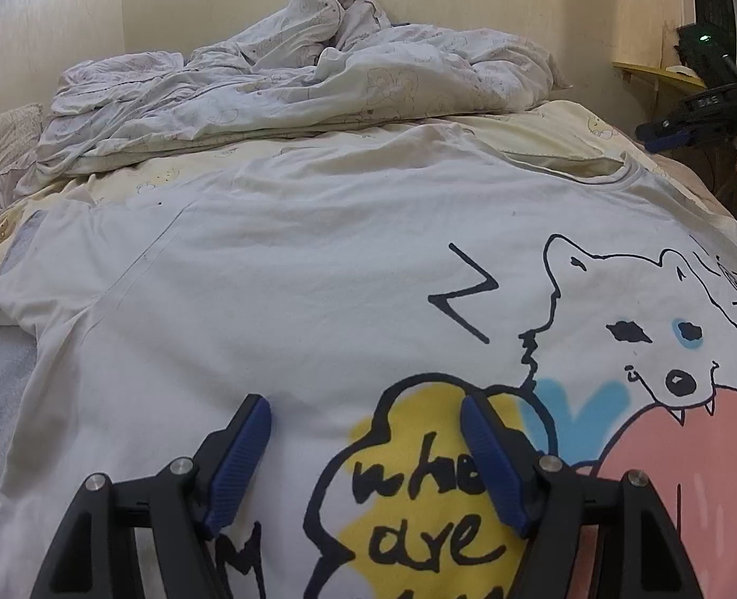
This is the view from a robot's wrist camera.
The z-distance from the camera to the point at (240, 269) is 16.4 cm.
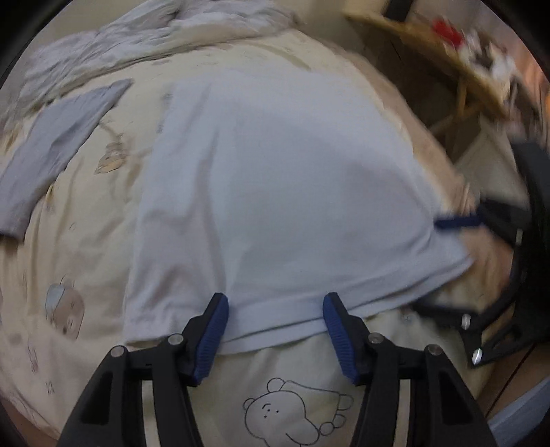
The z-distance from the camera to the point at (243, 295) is 11.5 cm.
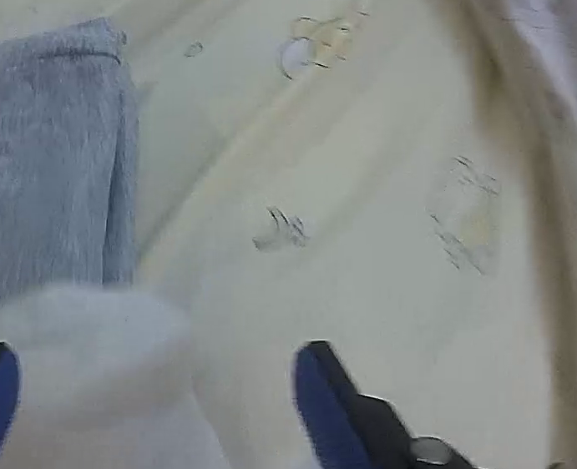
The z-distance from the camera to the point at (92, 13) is 18.7 cm.
